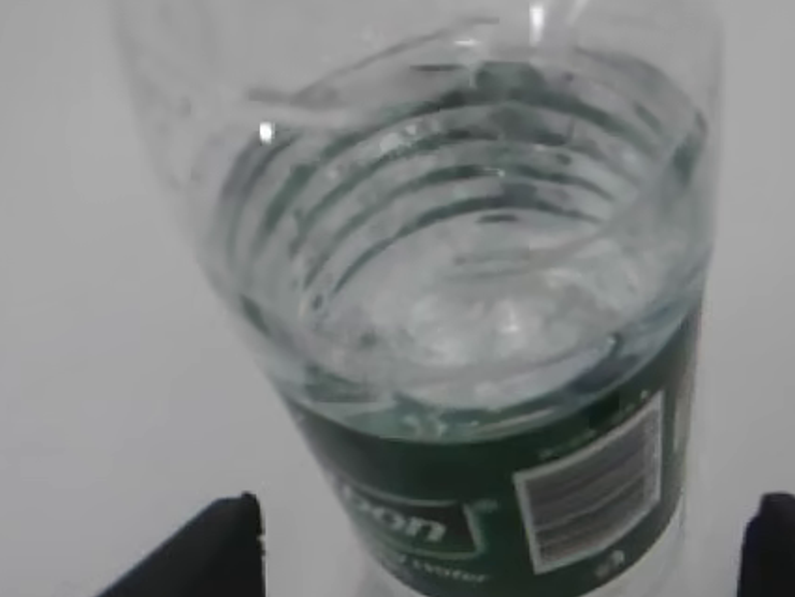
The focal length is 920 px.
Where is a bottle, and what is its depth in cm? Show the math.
Position in the image: (393, 268)
Endpoints: (212, 282), (704, 282)
Apparent size = 704 − 212 = 492 px
True size ≈ 11.9 cm
Distance from the camera = focal length × true size ÷ apparent size = 920 × 11.9 ÷ 492 = 22.3 cm
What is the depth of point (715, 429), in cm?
18.4
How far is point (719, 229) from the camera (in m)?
0.216
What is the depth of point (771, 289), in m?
0.203
